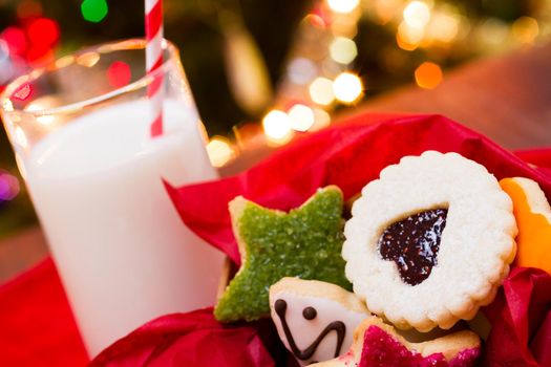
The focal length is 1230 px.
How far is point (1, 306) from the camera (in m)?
0.64
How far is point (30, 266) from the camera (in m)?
0.68
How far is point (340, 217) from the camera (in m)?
0.46
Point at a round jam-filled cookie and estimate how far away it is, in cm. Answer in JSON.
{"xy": [430, 241], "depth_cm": 41.9}
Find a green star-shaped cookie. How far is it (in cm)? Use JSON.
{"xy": [282, 251], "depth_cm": 45.6}
